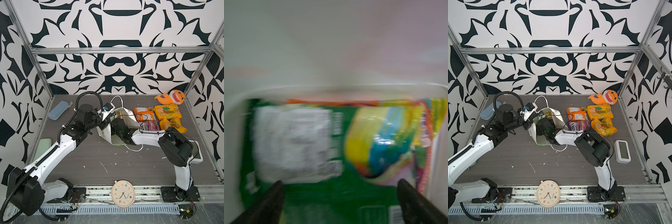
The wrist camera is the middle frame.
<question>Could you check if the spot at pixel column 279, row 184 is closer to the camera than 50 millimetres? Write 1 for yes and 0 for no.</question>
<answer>0</answer>
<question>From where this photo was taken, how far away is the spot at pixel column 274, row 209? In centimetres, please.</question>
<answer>8.1 centimetres</answer>
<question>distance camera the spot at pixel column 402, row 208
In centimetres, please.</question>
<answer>8.2 centimetres</answer>
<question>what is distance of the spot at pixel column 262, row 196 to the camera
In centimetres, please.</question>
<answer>7.4 centimetres</answer>
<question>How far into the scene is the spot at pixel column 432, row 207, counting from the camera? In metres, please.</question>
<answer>0.061 metres</answer>
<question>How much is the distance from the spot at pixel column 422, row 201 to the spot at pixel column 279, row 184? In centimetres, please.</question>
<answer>8.9 centimetres</answer>
